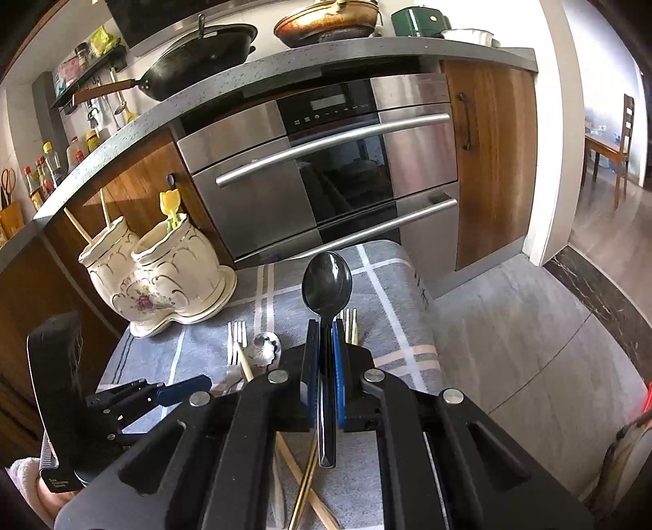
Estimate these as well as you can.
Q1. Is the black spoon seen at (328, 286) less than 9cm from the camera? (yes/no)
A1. No.

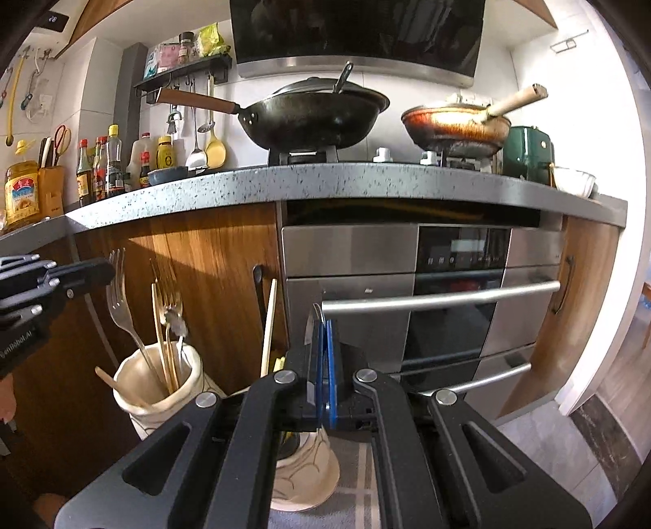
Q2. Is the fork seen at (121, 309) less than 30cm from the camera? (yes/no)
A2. Yes.

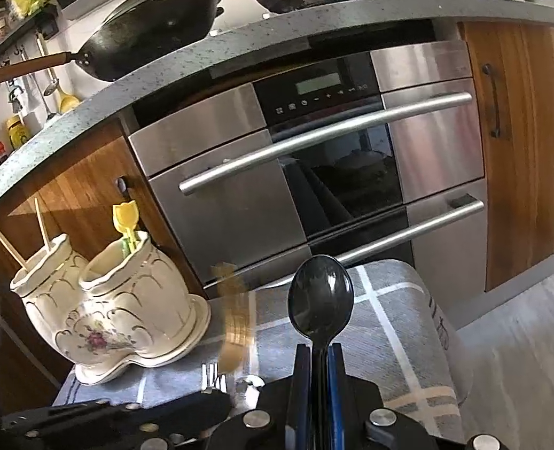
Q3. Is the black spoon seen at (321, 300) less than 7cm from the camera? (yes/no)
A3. No.

